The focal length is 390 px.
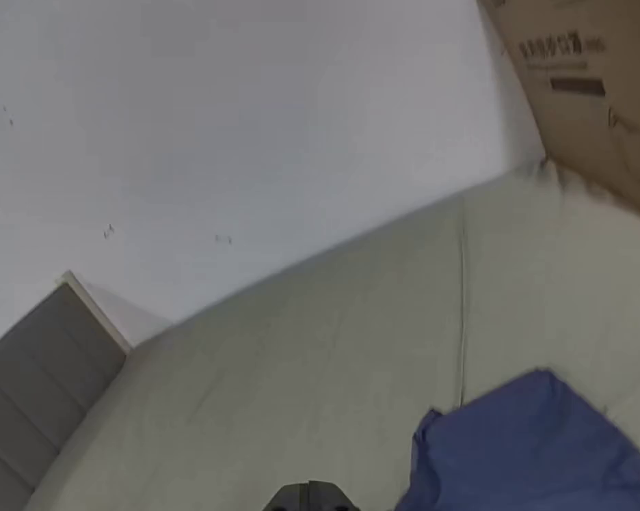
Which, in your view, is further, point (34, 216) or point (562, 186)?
point (34, 216)

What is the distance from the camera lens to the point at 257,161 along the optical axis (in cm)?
103.1

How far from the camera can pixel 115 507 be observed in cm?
50.0

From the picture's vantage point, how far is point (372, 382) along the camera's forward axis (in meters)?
0.500

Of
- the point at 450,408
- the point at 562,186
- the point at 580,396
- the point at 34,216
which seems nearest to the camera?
the point at 580,396

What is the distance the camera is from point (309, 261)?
1.076 meters

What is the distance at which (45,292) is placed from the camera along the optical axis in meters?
1.257

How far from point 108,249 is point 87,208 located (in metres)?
0.156

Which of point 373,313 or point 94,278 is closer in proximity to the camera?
point 373,313

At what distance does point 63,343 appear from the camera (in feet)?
3.412

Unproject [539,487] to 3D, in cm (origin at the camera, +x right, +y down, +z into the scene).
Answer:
(19.2, 18.8, 25.5)

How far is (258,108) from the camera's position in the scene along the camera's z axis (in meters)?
0.975

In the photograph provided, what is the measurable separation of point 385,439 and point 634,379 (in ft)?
0.927

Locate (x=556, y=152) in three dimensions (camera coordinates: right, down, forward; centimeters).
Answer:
(59.1, -28.5, 85.8)

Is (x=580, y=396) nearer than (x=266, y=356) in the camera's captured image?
Yes

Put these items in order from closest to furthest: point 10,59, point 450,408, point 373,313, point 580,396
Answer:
point 580,396 → point 450,408 → point 373,313 → point 10,59

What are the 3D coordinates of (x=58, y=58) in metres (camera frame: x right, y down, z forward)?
(-0.768, -0.643, 0.924)

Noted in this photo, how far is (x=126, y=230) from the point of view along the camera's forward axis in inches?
44.80

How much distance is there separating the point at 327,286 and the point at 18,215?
116.6 cm

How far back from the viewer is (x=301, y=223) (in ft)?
3.580

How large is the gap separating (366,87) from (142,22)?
630 mm

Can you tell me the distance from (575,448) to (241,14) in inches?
42.62

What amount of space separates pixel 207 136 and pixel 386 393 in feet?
2.754
